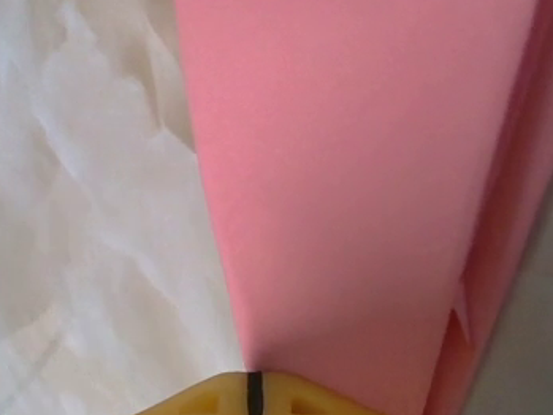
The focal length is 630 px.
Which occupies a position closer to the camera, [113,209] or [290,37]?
[290,37]

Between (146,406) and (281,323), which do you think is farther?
(146,406)

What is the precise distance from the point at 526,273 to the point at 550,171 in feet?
0.036

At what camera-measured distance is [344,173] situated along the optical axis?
76mm

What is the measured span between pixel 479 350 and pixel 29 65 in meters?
0.094

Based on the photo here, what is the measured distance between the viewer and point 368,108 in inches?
2.82

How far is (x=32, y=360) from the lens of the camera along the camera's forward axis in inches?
6.07

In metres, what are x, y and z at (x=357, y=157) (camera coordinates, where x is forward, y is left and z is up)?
(0.074, -0.010, 0.006)

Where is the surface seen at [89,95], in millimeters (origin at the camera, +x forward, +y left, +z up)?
(106, 32, 19)

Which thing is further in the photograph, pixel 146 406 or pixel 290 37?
pixel 146 406

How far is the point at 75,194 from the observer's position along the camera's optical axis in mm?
119

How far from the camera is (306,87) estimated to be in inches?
3.00

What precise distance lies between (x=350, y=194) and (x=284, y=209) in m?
0.011

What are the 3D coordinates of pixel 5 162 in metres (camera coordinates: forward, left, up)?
(0.134, 0.059, 0.010)

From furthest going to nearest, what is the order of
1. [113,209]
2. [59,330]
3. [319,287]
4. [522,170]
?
[59,330]
[113,209]
[319,287]
[522,170]

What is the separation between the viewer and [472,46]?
0.203 ft

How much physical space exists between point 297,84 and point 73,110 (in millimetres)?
52

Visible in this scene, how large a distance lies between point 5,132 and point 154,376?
60 millimetres

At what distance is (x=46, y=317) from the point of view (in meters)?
0.142

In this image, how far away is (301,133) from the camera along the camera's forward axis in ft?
0.258

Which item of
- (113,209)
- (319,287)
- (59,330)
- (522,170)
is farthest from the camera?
(59,330)

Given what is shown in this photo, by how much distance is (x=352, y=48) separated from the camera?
7.1 centimetres
